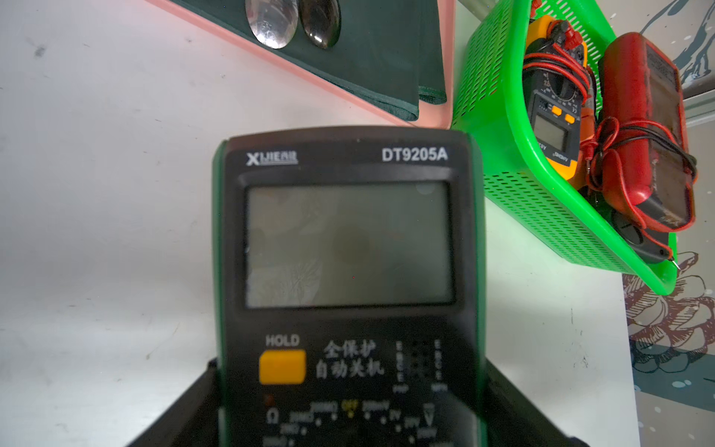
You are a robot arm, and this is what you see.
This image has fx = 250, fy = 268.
Between the point at (180, 37) and the point at (57, 352), the one that comes first in depth is the point at (57, 352).
The distance from the camera to the point at (326, 111) comes out to 8.3 inches.
The depth of the point at (266, 180) is 2.6 inches.
